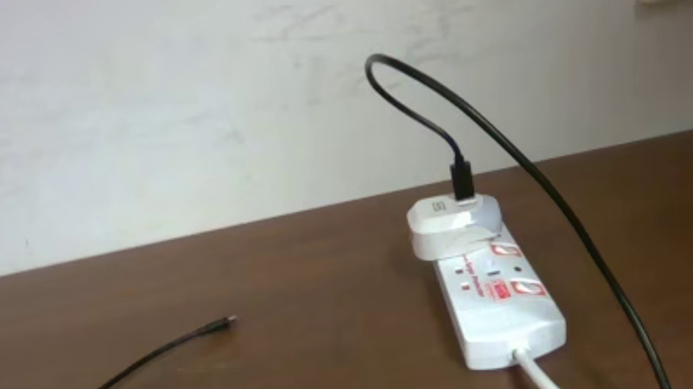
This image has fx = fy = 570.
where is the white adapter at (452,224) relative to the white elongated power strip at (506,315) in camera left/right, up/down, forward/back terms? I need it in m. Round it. Left: 0.02m / up: 0.06m / forward: 0.06m
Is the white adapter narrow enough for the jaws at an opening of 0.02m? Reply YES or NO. NO
